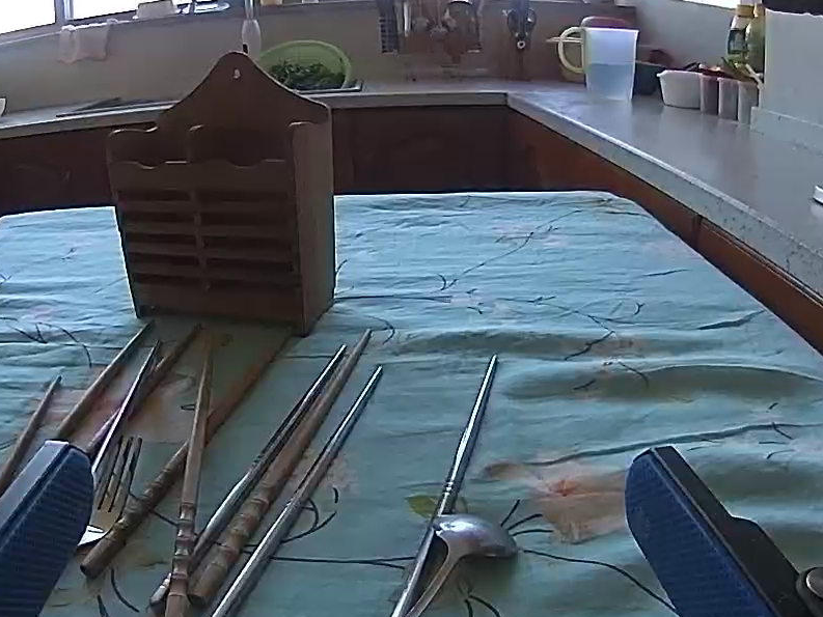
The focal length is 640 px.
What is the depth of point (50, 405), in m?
0.34
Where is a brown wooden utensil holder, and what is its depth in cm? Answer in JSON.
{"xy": [224, 194], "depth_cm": 40.4}
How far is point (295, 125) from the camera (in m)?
0.38
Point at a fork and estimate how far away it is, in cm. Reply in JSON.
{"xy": [114, 475], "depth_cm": 28.0}
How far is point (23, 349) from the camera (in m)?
0.40
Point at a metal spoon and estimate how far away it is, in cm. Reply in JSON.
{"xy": [466, 536], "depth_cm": 22.8}
